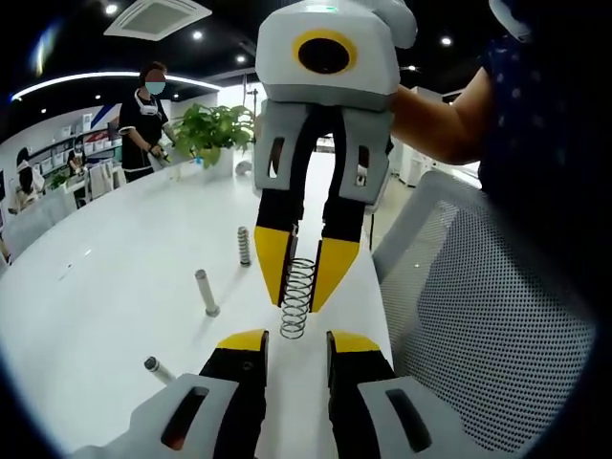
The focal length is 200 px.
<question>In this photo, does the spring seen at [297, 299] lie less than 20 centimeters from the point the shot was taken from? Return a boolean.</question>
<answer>true</answer>
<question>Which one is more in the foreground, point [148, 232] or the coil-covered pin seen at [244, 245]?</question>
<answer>the coil-covered pin seen at [244, 245]</answer>
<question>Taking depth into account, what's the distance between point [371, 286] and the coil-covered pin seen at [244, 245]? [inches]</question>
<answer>~7.0 inches</answer>
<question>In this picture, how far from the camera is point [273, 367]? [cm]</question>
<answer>~15.1 centimeters</answer>
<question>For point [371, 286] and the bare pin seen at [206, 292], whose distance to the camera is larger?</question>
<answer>point [371, 286]</answer>
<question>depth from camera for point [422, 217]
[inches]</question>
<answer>~9.8 inches</answer>
